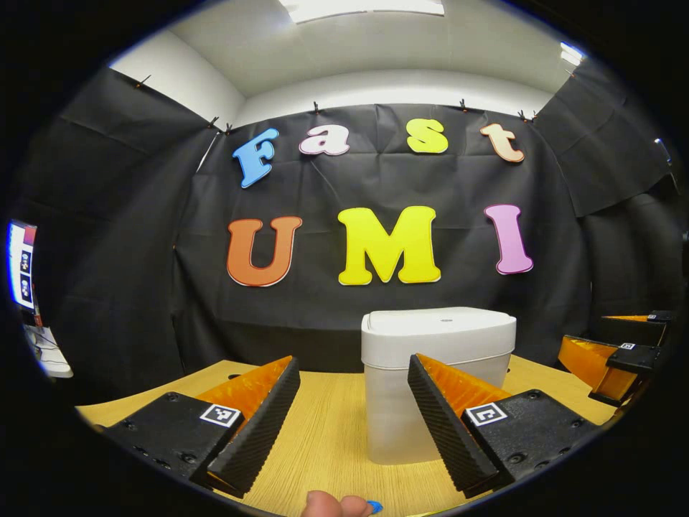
Along the viewing axis, the spot at column 264, row 170 lies beyond the spot at column 352, row 246 by 11.7 cm.
